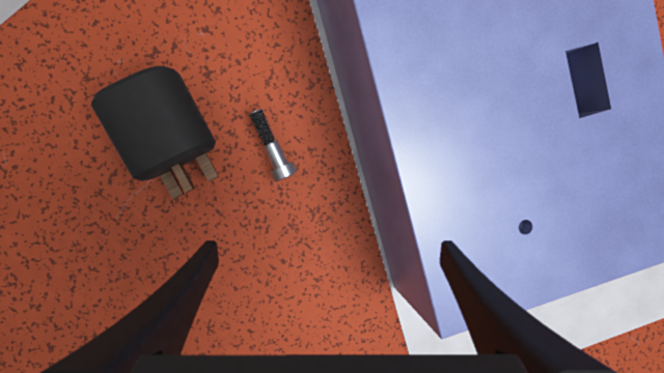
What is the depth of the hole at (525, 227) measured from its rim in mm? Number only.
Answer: 8
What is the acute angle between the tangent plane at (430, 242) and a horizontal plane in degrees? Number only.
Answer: 0
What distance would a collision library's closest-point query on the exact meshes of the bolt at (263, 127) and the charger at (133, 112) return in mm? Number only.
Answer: 23
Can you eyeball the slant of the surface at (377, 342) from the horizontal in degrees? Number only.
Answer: 0
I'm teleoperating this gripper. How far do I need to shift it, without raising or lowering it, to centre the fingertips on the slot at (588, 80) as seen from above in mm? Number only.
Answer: 145
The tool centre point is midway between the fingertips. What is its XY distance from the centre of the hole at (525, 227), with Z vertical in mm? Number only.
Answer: 99
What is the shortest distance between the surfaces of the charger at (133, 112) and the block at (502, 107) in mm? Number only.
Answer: 80
